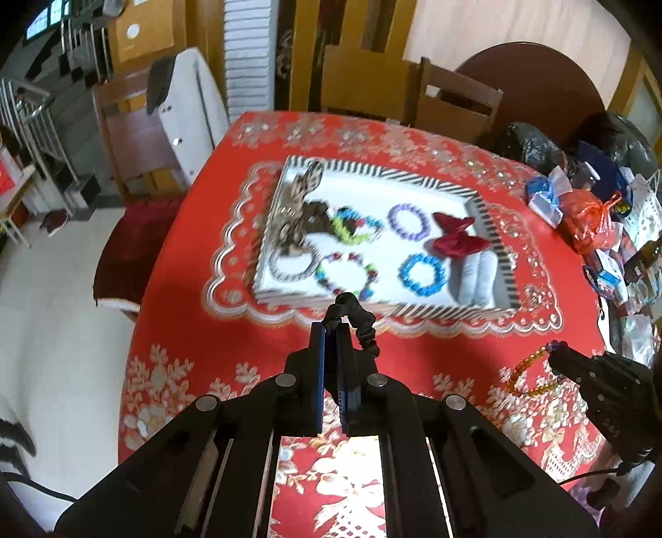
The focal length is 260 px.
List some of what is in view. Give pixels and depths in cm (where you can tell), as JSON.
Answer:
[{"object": "amber-and-purple beaded bracelet", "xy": [533, 372]}, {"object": "striped tray", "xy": [417, 179], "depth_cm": 37.6}, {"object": "red table", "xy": [248, 339], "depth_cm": 24.6}, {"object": "black coiled hair tie", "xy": [364, 326]}]

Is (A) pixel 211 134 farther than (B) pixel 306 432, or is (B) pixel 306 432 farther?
(A) pixel 211 134

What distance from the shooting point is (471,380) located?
0.245 meters

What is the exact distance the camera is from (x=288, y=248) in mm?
290

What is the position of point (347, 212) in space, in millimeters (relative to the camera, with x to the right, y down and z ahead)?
(25, -73, 319)

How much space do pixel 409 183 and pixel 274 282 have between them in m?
0.267

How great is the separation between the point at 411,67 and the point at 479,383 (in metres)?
1.000

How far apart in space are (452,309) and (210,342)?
0.260m

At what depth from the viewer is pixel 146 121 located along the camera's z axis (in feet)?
1.851

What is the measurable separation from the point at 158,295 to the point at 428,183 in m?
0.423

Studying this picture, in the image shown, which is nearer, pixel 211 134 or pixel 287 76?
pixel 211 134

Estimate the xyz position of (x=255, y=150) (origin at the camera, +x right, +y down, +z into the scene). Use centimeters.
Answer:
(-13.3, -22.2, 42.1)

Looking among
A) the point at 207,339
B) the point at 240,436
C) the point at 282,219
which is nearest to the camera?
the point at 240,436

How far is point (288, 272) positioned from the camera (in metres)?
0.289

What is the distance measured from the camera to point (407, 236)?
1.112 feet

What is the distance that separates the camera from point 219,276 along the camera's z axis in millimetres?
279

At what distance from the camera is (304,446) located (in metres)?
0.196

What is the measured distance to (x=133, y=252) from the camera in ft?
2.071
